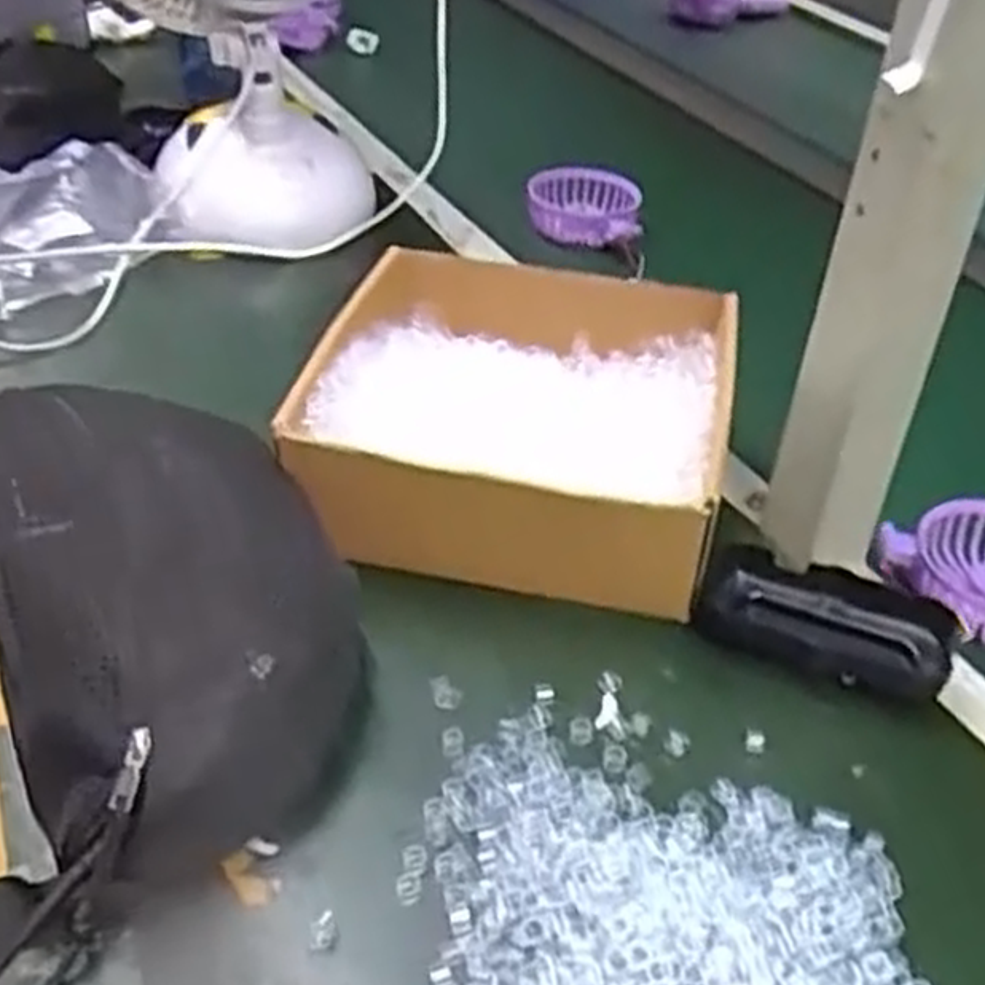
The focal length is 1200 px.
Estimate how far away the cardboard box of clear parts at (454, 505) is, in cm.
62.1
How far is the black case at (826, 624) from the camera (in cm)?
54.9
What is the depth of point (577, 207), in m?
0.947
